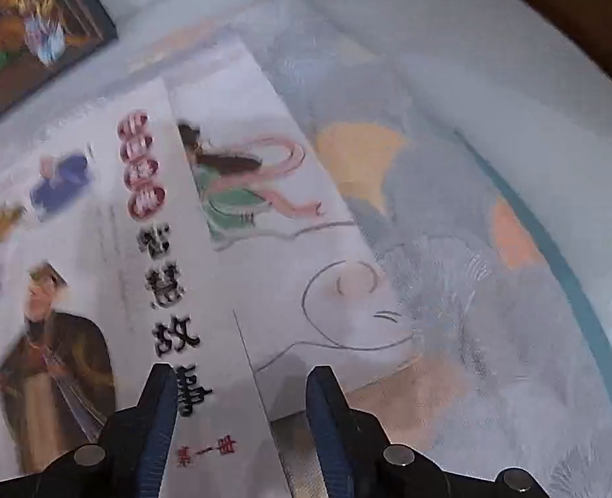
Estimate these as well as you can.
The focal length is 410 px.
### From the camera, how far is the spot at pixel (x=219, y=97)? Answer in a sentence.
The image puts the spot at pixel (x=219, y=97) at a depth of 19.1 cm.

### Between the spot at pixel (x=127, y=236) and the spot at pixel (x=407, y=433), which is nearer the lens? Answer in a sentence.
Of the two, the spot at pixel (x=407, y=433) and the spot at pixel (x=127, y=236), the one nearest the camera is the spot at pixel (x=407, y=433).

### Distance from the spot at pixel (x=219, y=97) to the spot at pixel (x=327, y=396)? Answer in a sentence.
The Euclidean distance from the spot at pixel (x=327, y=396) to the spot at pixel (x=219, y=97) measures 15.3 cm.

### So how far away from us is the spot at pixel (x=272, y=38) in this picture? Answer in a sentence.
From the viewpoint of this photo, the spot at pixel (x=272, y=38) is 21.5 cm away.

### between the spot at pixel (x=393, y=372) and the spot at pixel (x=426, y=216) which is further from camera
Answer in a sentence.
When the spot at pixel (x=393, y=372) and the spot at pixel (x=426, y=216) are compared by camera distance, the farther is the spot at pixel (x=426, y=216).

